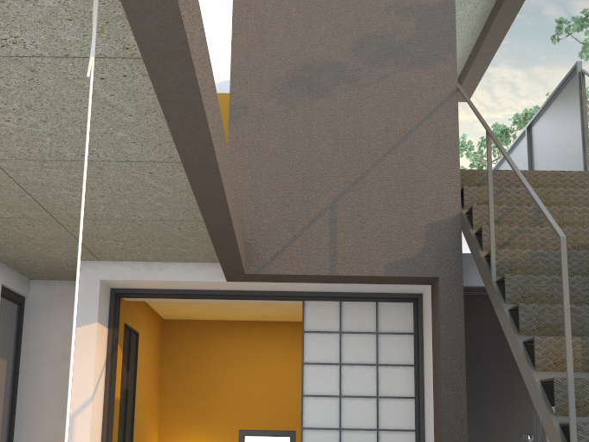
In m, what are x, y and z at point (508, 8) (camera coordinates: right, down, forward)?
(2.11, -2.09, 7.82)

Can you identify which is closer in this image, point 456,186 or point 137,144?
point 137,144

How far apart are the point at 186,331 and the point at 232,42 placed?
3991 millimetres

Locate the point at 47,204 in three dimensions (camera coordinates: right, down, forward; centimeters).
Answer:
(-145, -9, 447)

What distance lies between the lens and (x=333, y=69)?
6023mm

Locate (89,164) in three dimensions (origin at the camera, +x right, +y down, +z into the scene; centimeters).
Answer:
(-101, -28, 379)

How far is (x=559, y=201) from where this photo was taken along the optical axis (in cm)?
577

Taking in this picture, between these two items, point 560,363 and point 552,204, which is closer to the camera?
point 560,363

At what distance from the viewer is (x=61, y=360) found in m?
6.50

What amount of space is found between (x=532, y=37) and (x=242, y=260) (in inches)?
621

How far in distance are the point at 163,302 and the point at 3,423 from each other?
2.15 metres

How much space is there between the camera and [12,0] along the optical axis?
2.38 m

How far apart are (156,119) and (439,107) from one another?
3216mm

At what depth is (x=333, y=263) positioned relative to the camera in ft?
18.4

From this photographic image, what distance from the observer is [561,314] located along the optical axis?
4310 mm

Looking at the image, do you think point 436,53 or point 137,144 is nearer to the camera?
point 137,144

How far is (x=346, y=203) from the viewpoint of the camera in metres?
5.73

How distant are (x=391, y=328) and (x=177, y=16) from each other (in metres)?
4.48

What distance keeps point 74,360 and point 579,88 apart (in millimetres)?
4649

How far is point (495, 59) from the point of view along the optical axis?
1913cm

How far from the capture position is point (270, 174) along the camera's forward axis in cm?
579

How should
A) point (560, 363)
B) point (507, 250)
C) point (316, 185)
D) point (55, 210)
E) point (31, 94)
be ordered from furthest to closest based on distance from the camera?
point (316, 185) > point (507, 250) > point (55, 210) > point (560, 363) > point (31, 94)

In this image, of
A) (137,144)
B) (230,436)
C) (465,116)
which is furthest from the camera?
(465,116)
